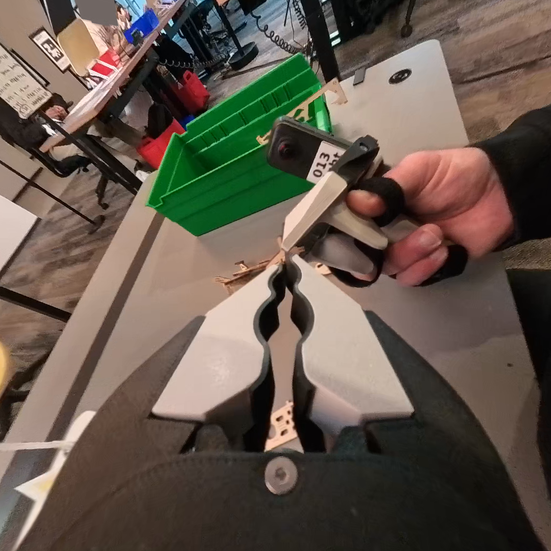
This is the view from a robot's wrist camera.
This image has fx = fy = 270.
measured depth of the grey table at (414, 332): 244 millimetres
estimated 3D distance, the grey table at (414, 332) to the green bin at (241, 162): 297 millimetres
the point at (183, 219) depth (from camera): 472 millimetres
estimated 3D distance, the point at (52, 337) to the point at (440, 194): 2687 millimetres
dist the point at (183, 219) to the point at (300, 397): 450 millimetres
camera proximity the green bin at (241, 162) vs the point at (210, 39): the green bin at (241, 162)
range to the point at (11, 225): 3808 millimetres
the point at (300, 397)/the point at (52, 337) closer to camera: the point at (300, 397)
